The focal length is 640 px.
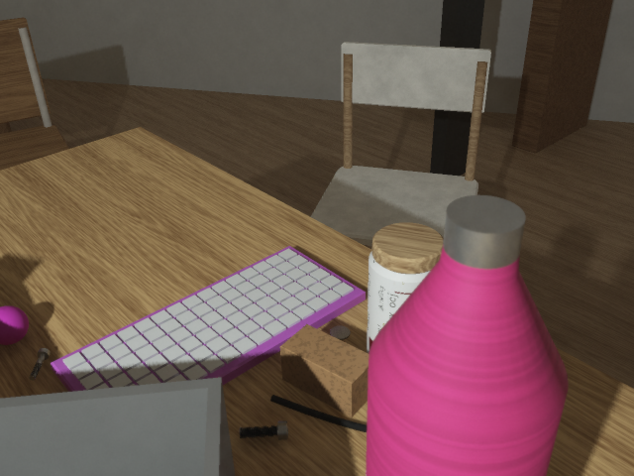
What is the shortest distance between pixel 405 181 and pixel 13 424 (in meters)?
1.610

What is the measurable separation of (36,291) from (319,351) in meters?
0.367

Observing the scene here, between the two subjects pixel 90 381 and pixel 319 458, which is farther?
pixel 90 381

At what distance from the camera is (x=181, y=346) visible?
0.630 metres

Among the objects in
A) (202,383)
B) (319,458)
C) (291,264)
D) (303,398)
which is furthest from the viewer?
(291,264)

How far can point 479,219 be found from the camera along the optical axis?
0.804ft

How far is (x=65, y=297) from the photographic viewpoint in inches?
28.70

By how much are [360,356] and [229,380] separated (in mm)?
129

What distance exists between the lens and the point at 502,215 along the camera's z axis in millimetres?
247

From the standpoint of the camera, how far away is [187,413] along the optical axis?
0.448 meters

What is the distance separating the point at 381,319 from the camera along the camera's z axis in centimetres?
54.5

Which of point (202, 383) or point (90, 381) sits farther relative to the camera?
point (90, 381)

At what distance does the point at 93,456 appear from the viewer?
1.510ft

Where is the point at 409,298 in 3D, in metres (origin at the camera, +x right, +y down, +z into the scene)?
(0.041, 0.027, 0.281)

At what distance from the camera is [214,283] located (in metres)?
0.721

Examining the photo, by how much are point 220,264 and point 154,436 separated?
33.9cm

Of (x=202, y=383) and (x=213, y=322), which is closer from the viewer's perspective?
(x=202, y=383)

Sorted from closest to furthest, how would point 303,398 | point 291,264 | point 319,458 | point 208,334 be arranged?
point 319,458 → point 303,398 → point 208,334 → point 291,264

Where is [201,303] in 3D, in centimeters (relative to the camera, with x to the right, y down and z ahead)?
(-12.4, 7.1, 68.8)

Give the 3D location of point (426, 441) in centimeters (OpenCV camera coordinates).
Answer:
(4.5, 8.3, 26.3)

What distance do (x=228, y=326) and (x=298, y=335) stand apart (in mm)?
90

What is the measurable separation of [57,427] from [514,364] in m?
0.328

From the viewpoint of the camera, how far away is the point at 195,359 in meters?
0.614
